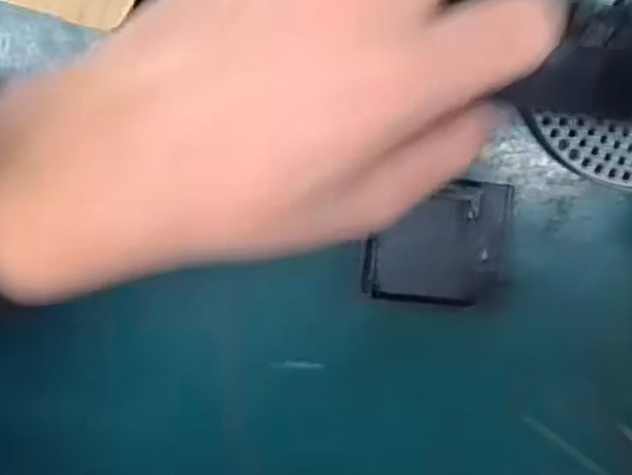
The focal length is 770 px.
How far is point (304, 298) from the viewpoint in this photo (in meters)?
0.398

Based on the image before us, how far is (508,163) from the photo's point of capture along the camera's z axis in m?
0.353

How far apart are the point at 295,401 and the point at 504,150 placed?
6.46 inches

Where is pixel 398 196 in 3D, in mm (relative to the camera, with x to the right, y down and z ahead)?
(25, -12, 227)

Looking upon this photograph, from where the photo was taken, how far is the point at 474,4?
20.1cm

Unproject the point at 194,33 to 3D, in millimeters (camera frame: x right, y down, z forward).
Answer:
(-32, -54, 210)

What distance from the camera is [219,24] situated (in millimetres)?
207

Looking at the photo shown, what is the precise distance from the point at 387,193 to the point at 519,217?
157 mm

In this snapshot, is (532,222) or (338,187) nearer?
(338,187)

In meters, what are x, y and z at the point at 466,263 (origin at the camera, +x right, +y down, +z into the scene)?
(0.072, 0.012, 0.364)

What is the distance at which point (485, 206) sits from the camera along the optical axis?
354 mm

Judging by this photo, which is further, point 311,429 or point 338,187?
point 311,429

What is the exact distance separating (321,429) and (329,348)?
41 mm

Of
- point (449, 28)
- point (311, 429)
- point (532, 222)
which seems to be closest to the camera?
point (449, 28)

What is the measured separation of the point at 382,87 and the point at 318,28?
2.2 centimetres

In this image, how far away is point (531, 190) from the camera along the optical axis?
356 mm

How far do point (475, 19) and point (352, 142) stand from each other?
0.047 m

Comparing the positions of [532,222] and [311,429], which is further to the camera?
[311,429]

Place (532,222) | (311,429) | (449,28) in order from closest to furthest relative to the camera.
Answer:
(449,28) → (532,222) → (311,429)

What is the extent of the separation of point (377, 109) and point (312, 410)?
234 mm

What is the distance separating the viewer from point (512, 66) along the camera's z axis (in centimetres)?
20.1

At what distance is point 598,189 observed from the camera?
358mm

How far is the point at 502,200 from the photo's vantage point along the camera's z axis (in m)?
0.356
